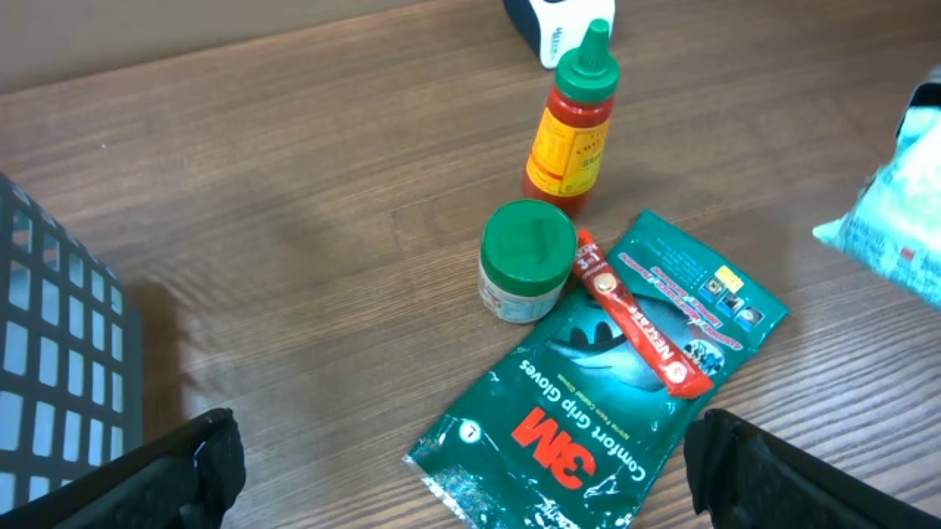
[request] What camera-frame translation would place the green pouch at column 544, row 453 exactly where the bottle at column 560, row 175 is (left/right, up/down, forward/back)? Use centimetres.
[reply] right 1.9 cm, up 19.8 cm, forward 4.2 cm
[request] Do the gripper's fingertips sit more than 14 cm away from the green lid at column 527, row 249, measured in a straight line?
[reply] yes
